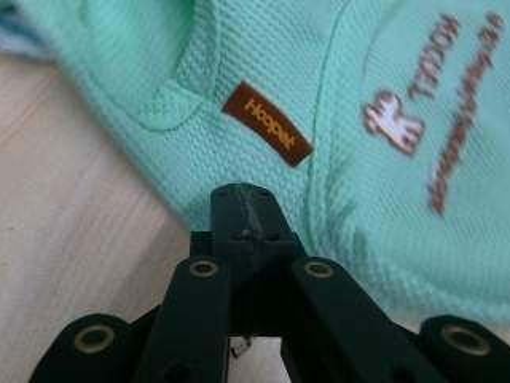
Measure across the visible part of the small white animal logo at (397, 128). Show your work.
True size ≈ 1.9 cm
Endpoints: (374, 104), (416, 148)
Size in pixels = √((416 - 374)² + (148 - 104)²) = 61 px
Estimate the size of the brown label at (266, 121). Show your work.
True size ≈ 2.7 cm
Endpoints: (233, 95), (306, 153)
Size in pixels = √((306 - 233)² + (153 - 95)²) = 93 px
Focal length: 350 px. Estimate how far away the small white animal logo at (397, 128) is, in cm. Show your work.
Depth = focal length × true size / size in pixels = 350 × 1.9 / 61 = 10.9 cm
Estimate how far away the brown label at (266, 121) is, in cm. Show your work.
Depth = focal length × true size / size in pixels = 350 × 2.7 / 93 = 10.2 cm
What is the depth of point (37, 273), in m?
0.10
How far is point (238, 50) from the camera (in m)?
0.10
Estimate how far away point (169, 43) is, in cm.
10.4
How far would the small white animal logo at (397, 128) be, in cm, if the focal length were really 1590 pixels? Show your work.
Depth = focal length × true size / size in pixels = 1590 × 1.9 / 61 = 49.5 cm
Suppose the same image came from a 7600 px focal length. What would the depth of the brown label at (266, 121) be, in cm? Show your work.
Depth = focal length × true size / size in pixels = 7600 × 2.7 / 93 = 220.6 cm
